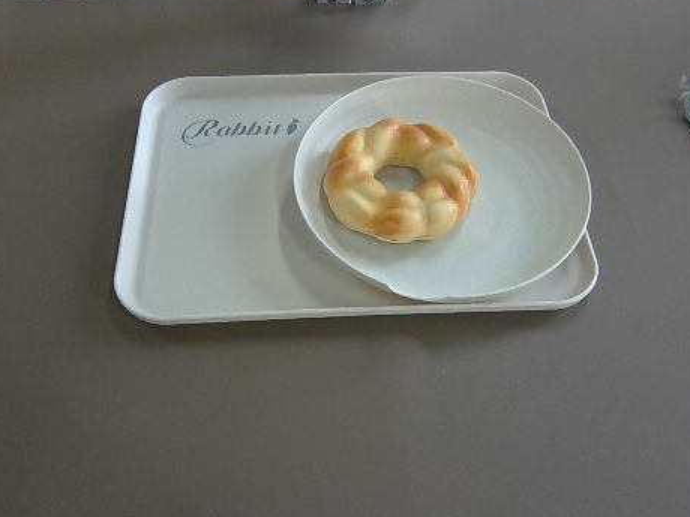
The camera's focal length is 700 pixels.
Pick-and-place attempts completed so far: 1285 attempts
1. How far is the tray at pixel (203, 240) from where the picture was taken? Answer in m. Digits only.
0.463
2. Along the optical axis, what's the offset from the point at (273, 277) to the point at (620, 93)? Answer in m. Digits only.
0.115
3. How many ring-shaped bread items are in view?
There is one ring-shaped bread item.
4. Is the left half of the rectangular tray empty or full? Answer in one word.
Empty
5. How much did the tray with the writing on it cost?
The photo can't show that.
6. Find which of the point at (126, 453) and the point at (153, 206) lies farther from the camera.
point at (153, 206)
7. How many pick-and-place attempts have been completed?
1285 attempts
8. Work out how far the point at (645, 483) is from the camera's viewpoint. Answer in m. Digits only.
0.372
